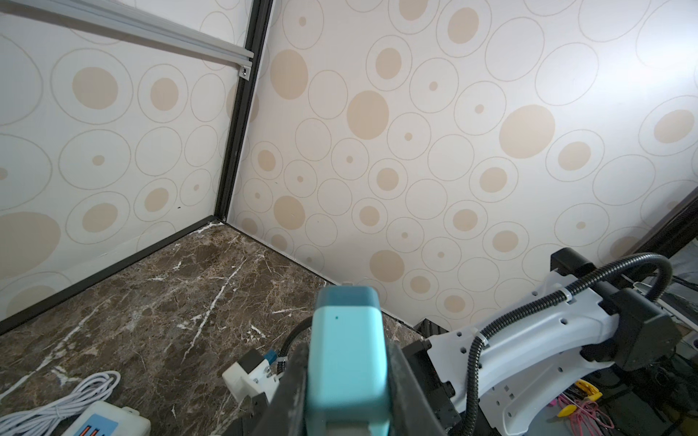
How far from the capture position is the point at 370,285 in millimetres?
771

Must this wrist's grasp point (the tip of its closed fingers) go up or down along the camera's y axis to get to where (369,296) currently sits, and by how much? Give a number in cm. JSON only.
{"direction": "up", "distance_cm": 2.1}

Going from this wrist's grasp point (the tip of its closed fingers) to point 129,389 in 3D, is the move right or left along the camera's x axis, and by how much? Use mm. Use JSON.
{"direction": "left", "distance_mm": 320}

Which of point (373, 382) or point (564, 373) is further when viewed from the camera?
point (564, 373)

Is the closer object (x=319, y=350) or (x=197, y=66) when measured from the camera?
(x=319, y=350)

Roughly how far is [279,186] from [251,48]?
334 millimetres

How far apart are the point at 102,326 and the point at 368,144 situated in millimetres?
622

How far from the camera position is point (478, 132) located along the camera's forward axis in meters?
0.559

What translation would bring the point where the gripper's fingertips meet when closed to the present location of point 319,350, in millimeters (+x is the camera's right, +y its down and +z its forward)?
(-9, -9, -14)

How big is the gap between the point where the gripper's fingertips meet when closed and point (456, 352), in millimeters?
224

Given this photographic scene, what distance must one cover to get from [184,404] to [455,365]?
1.305 feet

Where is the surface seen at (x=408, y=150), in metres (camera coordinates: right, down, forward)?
(0.156, -0.158, 0.610)

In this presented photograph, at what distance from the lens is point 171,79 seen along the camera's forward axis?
466mm

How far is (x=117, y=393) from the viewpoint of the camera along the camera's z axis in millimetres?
351

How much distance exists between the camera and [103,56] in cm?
35.7

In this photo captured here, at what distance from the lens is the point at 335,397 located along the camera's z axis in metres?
0.071

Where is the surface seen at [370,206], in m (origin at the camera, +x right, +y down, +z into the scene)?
(0.067, -0.028, 0.685)

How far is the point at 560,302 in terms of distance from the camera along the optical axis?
249mm

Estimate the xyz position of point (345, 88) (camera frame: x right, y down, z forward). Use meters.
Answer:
(-0.002, -0.296, 0.599)

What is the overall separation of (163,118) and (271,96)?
261 mm

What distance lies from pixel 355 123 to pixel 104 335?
62.4 centimetres

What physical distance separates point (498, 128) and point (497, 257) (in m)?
0.308

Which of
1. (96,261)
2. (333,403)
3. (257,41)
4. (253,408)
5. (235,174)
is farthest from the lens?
(235,174)

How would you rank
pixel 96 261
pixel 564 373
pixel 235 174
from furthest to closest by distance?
1. pixel 235 174
2. pixel 96 261
3. pixel 564 373

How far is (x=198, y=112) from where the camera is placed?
560 millimetres

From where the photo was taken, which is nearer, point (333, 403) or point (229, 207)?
point (333, 403)

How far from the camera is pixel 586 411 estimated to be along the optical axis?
70.3 centimetres
